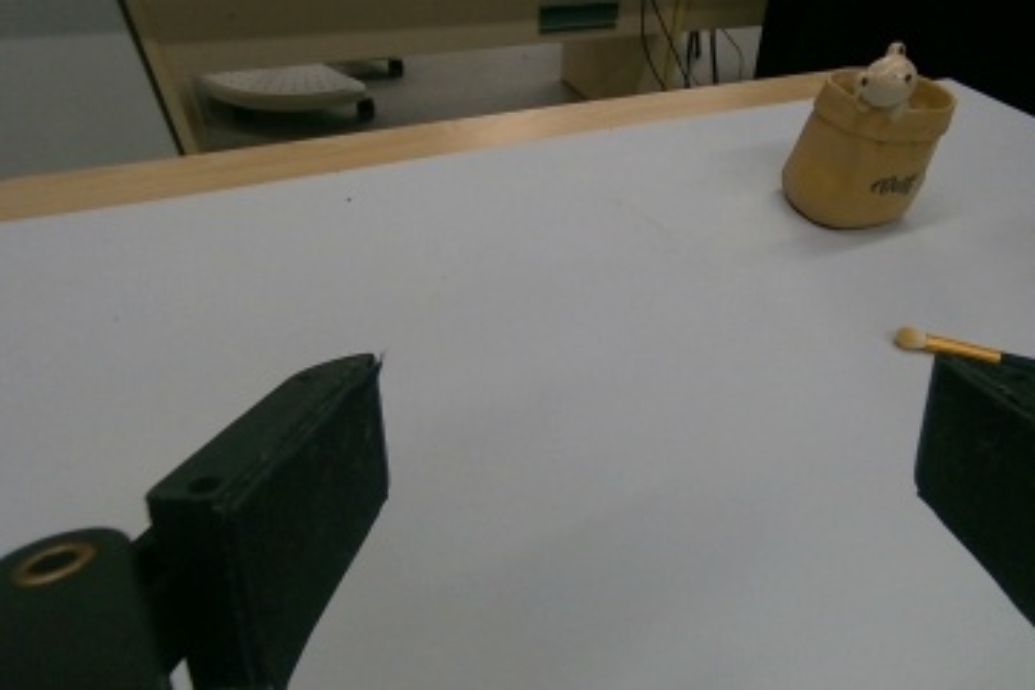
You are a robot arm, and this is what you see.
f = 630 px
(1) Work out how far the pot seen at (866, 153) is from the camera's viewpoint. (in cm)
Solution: Approx. 35.7 cm.
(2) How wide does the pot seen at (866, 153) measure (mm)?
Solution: Approx. 74 mm.
